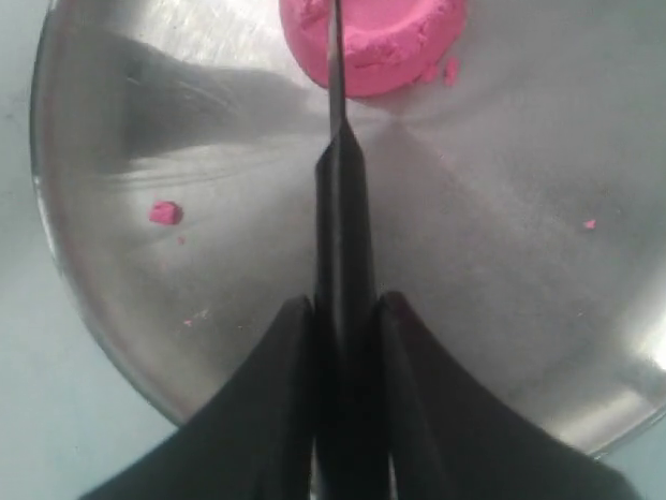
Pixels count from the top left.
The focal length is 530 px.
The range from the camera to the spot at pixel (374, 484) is 5.9 cm.
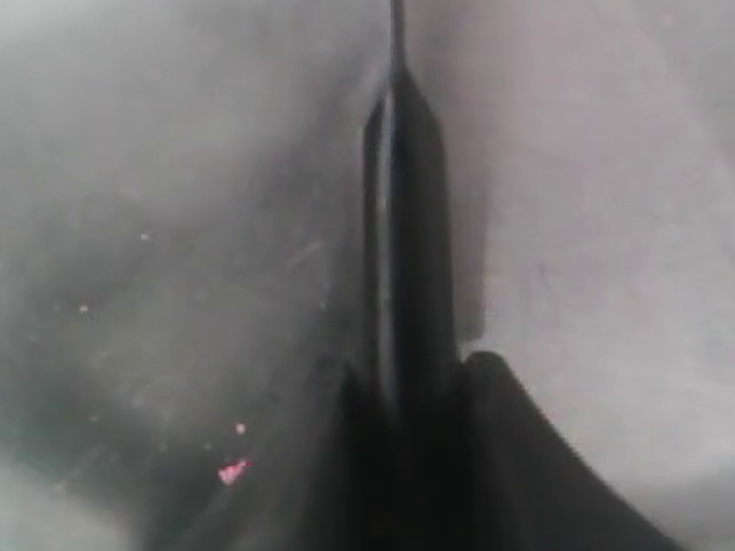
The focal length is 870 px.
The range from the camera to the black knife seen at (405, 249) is 11.4 cm.
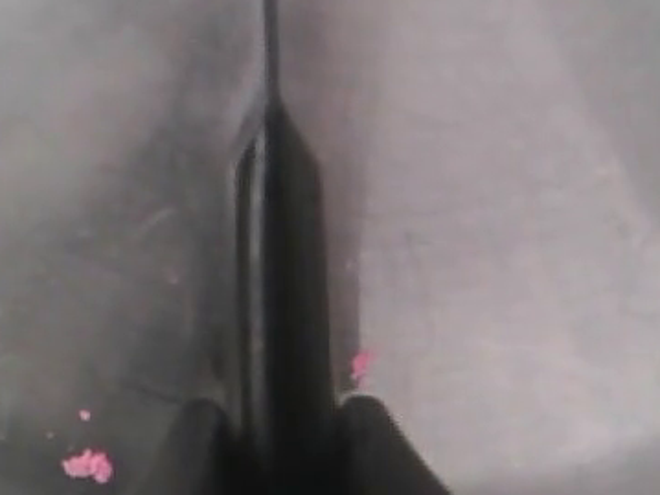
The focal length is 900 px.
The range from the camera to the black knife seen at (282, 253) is 11.6 cm.
